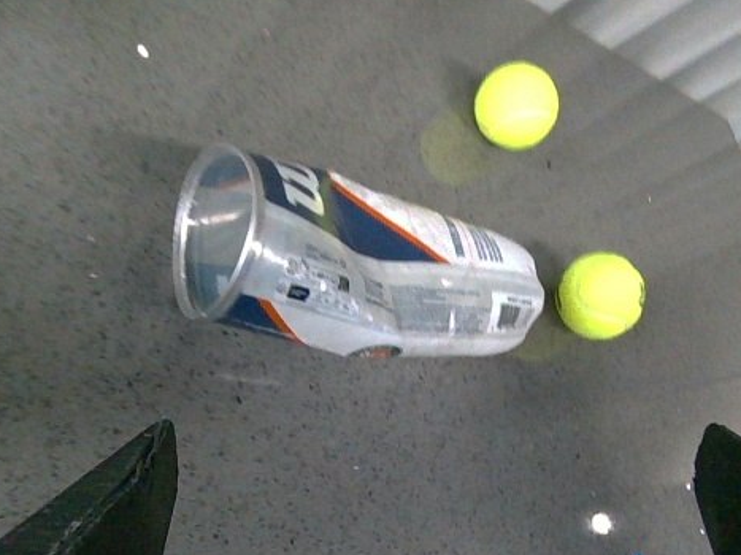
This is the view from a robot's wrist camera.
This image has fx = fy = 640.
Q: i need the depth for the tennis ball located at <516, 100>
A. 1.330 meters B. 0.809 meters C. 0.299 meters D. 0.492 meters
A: D.
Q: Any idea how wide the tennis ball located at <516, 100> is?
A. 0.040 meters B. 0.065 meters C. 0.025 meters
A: B.
